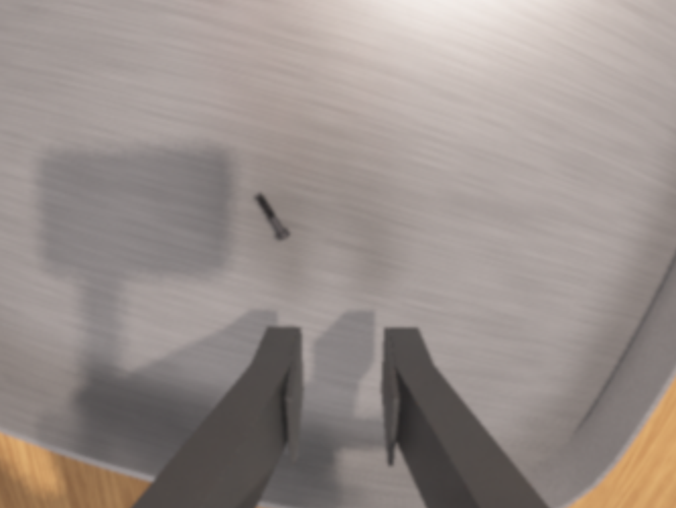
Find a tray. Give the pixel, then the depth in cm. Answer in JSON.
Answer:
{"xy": [384, 108], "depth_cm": 15.9}

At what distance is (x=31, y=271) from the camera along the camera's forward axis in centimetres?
17.6

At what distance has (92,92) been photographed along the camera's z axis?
5.98 inches

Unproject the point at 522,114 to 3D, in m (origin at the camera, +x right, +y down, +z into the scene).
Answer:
(0.058, -0.043, 0.161)

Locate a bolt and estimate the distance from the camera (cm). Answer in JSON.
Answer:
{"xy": [273, 218], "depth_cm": 16.8}

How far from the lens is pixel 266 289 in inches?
7.16

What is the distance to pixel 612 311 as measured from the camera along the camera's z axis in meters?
0.193

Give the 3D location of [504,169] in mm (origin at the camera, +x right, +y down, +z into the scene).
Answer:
(54, -27, 168)

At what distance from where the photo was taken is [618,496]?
24.7 centimetres

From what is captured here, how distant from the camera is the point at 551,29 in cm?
15.0

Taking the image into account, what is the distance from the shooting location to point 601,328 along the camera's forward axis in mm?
196

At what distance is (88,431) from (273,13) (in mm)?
165

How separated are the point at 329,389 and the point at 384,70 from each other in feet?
0.380

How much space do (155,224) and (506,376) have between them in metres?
0.142

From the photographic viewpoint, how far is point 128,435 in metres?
0.194
